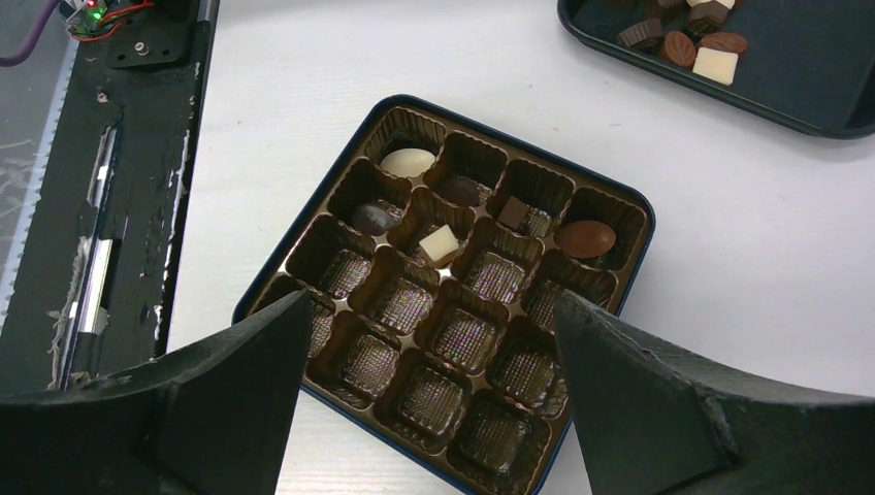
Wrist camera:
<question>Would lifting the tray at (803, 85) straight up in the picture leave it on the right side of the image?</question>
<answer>yes</answer>
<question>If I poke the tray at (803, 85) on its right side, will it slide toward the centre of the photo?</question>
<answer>yes</answer>
